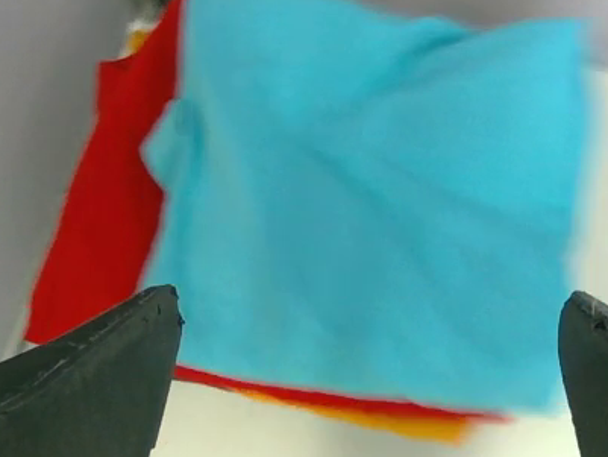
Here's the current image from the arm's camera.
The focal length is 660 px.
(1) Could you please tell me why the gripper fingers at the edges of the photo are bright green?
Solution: They're actually dark grey or black.
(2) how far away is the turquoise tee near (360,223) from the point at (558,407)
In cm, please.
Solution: 13.0 centimeters
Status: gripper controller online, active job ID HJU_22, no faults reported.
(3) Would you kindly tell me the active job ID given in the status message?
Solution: The active job ID is HJU_22.
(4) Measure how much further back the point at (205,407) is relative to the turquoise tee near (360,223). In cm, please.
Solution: 9.7 centimeters
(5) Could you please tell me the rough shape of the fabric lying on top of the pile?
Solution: It is roughly rectangular, with uneven edges.
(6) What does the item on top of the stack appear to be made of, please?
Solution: Soft fabric
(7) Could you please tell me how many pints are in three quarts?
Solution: There are six pints in three quarts.
